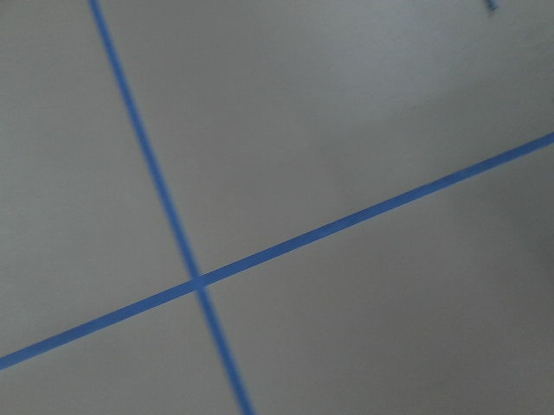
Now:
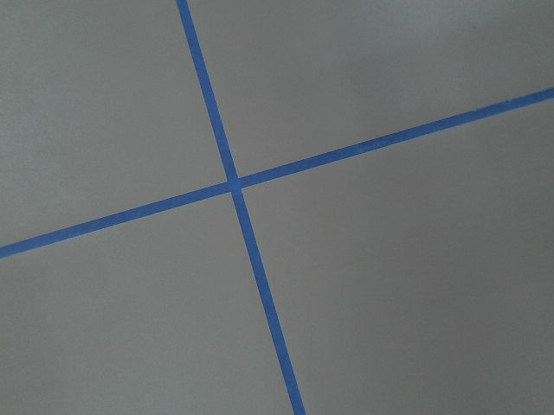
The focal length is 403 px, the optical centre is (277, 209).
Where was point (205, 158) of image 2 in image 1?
[167, 258]
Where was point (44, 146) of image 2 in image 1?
out of view
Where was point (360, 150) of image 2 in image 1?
[325, 232]
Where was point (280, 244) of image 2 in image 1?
[252, 341]
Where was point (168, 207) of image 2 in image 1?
[130, 315]
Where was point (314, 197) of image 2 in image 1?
[283, 286]
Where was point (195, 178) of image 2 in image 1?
[157, 280]
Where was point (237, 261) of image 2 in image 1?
[208, 366]
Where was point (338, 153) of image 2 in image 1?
[303, 237]
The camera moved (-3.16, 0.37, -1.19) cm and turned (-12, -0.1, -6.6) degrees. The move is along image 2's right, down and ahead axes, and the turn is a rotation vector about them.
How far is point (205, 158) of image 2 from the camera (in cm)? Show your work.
In image 1: (167, 258)
Lens distortion: small
Corrected for the turn = (167, 258) rotated by (12, 0.1, 6.6) degrees = (168, 161)
Shift in x = 168 - 205 = -37 px
Pixels from centre = 168 - 277 = -109 px
Depth = (focal length × move right - pixels from centre × move ahead) / shift = (403 × (-3.16) - (-109) × (-1.19)) / (-37) = (-1273.48 - 129.71) / (-37) = -1403.19 / (-37) = 37.9 cm
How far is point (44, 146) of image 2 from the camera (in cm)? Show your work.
In image 1: out of view, so can't triangulate
Depth by eye ≈ 37.3 cm
